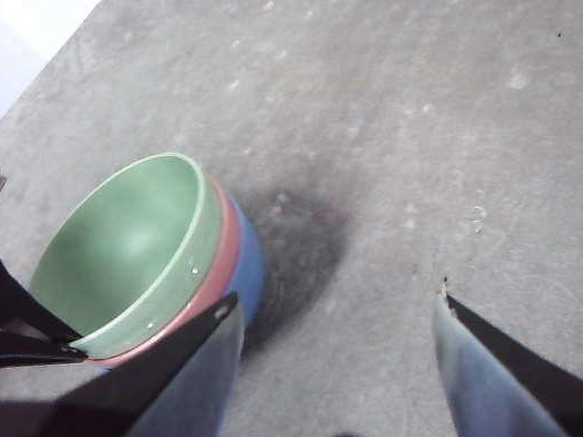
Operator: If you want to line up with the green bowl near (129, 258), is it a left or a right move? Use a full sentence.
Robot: To line up with the green bowl near (129, 258), the gripper must shift left.
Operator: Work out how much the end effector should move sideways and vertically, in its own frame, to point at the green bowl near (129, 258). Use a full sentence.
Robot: The alignment correction needed for the green bowl near (129, 258) in gripper coordinates is 6.4 inches to the left and 4.4 inches down.
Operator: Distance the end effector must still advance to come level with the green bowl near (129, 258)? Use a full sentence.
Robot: The gripper's remaining advance to be level with the green bowl near (129, 258) is 9.6 inches.
